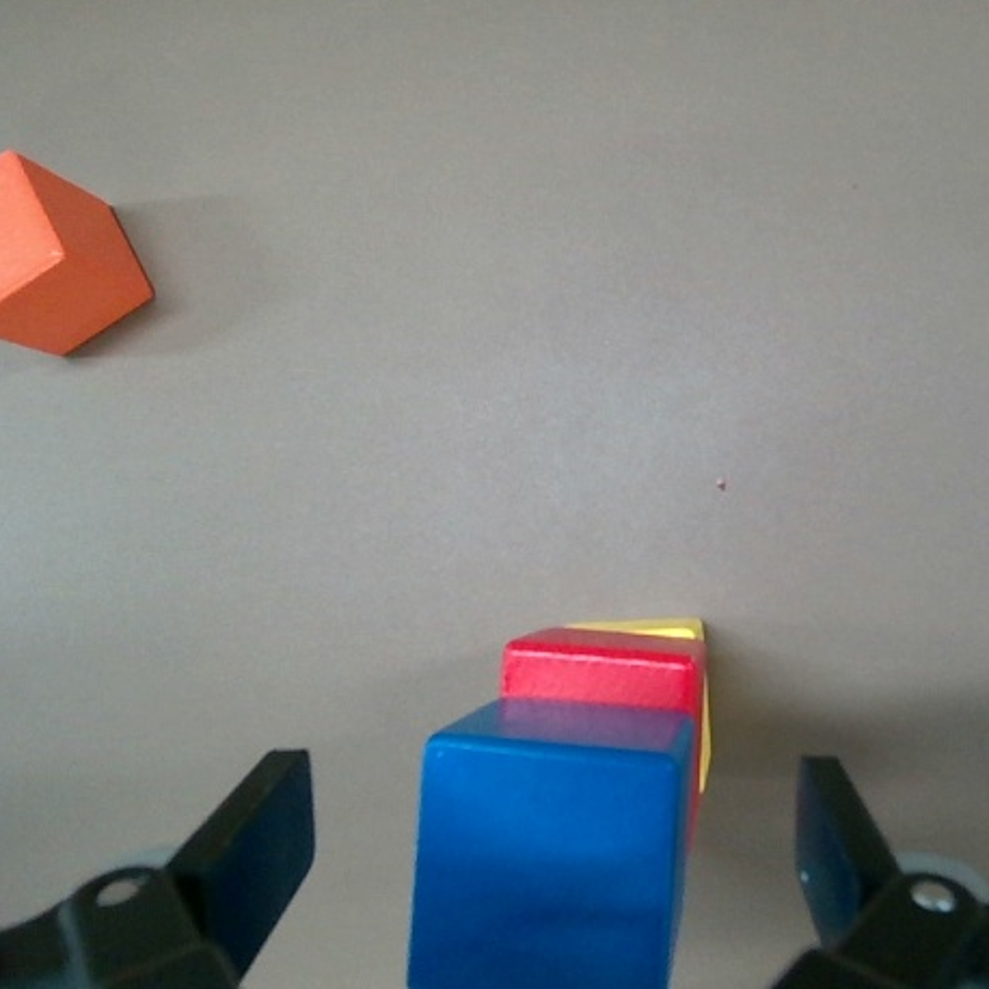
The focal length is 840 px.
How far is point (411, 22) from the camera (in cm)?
34.3
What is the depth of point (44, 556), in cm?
34.2
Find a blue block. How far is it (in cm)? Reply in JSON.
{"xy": [553, 825], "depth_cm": 15.1}
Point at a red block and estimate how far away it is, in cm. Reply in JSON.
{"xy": [592, 666], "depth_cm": 20.7}
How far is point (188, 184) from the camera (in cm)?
35.0
